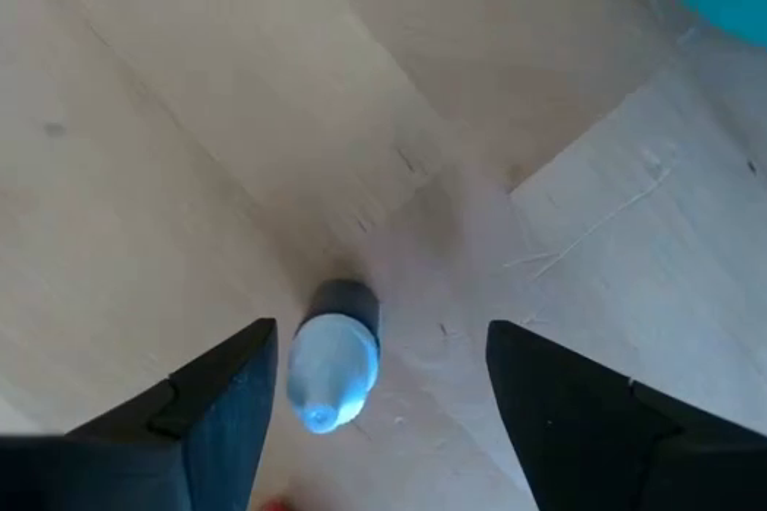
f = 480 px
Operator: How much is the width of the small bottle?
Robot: Maybe 18 mm.
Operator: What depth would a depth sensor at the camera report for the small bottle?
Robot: 90 mm or so.
